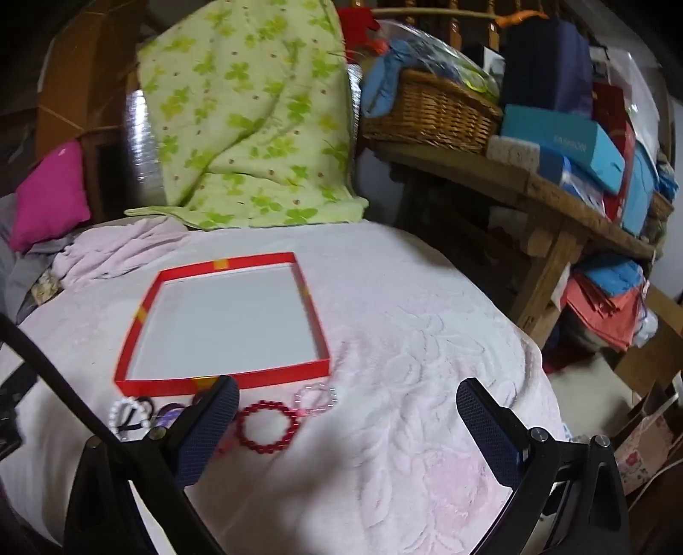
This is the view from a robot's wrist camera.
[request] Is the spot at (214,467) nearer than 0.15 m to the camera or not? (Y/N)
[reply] N.
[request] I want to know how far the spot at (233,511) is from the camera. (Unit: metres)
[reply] 0.155
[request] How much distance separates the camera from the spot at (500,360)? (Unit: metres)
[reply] 0.319
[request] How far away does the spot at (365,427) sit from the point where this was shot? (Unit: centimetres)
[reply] 24.1
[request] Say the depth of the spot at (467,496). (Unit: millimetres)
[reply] 175
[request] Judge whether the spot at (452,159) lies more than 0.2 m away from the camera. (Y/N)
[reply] Y.
